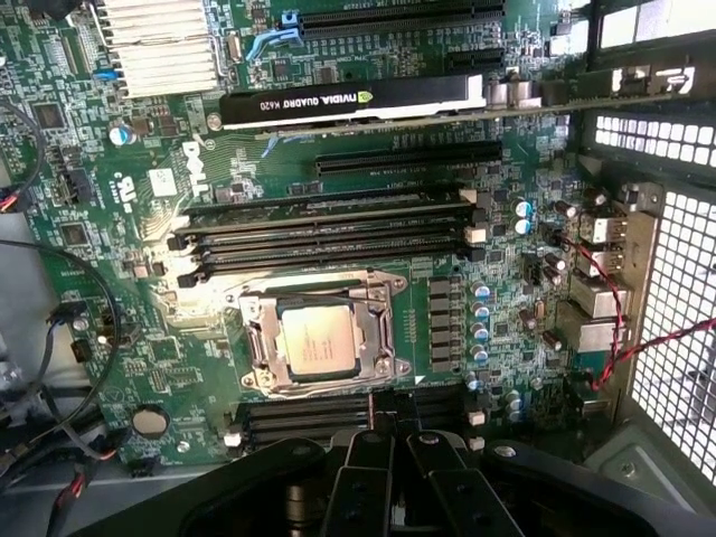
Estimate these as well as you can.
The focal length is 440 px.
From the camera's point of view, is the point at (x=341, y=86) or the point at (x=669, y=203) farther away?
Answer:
point at (x=669, y=203)
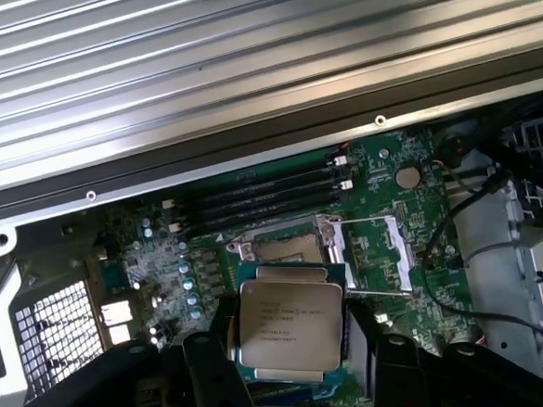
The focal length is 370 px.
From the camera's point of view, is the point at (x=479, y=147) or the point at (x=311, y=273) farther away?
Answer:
point at (x=479, y=147)
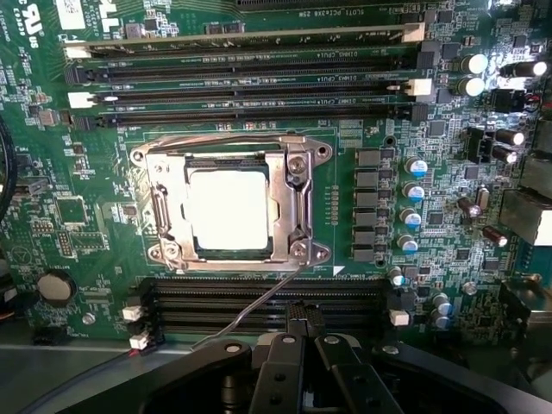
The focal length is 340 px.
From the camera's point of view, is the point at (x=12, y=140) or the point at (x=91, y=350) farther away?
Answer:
point at (x=91, y=350)
